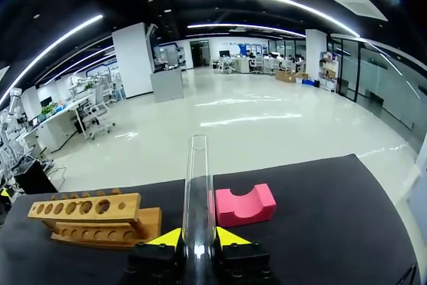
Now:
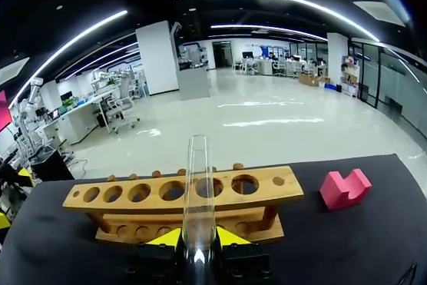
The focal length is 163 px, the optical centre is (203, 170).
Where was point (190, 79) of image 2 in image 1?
[164, 81]
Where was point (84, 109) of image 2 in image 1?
[61, 116]
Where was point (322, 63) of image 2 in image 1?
[300, 59]
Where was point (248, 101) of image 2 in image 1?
[225, 100]
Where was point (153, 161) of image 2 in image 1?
[126, 166]
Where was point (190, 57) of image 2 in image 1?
[168, 58]
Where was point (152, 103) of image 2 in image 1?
[128, 106]
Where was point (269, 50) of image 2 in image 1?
[247, 48]
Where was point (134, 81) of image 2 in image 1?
[111, 84]
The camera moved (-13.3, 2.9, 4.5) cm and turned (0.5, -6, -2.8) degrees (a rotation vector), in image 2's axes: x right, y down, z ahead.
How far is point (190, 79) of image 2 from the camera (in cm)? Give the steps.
Match in image 1: (164, 81)
Lens distortion: too large to triangulate
Depth by eye ≈ 317.4 cm
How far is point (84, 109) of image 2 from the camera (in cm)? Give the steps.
Match in image 1: (61, 116)
Lens distortion: too large to triangulate
Depth by eye ≈ 269.6 cm
